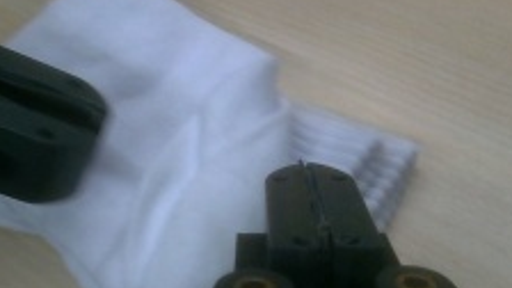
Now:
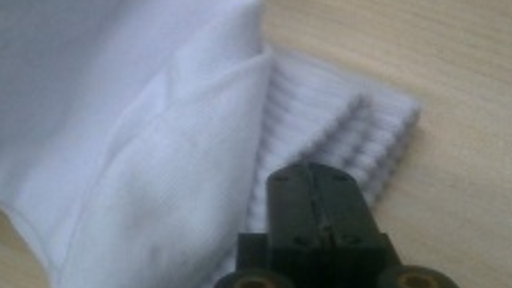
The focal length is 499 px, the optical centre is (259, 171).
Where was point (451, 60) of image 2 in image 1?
[433, 83]
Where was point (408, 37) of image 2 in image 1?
[400, 63]
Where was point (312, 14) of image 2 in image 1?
[322, 39]
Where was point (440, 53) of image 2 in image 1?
[425, 77]
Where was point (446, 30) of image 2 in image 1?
[431, 60]
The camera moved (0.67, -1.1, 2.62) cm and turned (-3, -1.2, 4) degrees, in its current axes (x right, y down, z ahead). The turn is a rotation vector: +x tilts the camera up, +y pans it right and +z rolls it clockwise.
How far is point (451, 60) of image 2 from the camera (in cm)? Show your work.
Match in image 1: (433, 83)
Lens distortion: small
With the camera's turn undone = (433, 83) rotated by (3, 1.2, -4) degrees = (439, 42)
Disparity in y = 42 - 60 = -18 px
Pixels from centre = 42 - 171 = -129 px
Depth = (focal length · move down - pixels from centre · move ahead) / disparity = (499 · (-1.1) - (-129) · 2.62) / (-18) = (-548.9 - (-337.98)) / (-18) = -210.92 / (-18) = 11.7 cm
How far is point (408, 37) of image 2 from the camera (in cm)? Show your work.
Match in image 1: (400, 63)
Lens distortion: small
With the camera's turn undone = (400, 63) rotated by (3, 1.2, -4) degrees = (404, 24)
Disparity in y = 24 - 37 = -13 px
Pixels from centre = 24 - 171 = -147 px
Depth = (focal length · move down - pixels from centre · move ahead) / disparity = (499 · (-1.1) - (-147) · 2.62) / (-13) = (-548.9 - (-385.14)) / (-13) = -163.76 / (-13) = 12.6 cm
